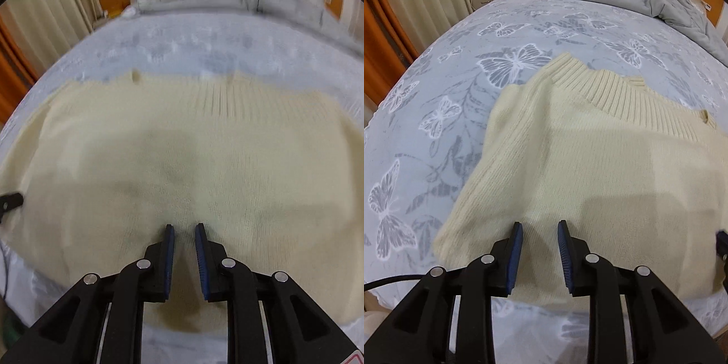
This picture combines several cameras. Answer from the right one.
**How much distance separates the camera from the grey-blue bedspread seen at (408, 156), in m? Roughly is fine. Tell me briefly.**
It's roughly 0.18 m from the lens.

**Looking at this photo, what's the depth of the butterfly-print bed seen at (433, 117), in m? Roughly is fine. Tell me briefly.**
Its depth is about 0.20 m.

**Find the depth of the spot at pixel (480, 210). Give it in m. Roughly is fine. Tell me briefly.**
Approximately 0.10 m.

